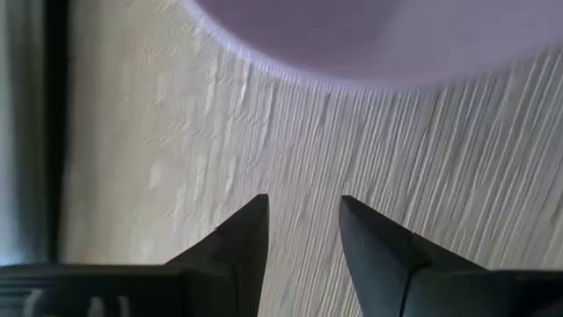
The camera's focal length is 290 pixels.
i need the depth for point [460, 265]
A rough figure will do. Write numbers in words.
Six centimetres
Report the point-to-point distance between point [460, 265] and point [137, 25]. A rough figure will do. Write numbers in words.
Seventeen centimetres
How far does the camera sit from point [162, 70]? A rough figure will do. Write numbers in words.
Fifteen centimetres
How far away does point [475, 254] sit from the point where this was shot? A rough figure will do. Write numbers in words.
Thirteen centimetres
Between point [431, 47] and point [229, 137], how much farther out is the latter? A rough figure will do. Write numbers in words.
Three centimetres
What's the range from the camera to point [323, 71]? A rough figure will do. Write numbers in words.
Thirteen centimetres
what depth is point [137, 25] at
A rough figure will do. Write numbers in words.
Fifteen centimetres
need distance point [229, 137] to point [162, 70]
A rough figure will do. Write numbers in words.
Five centimetres
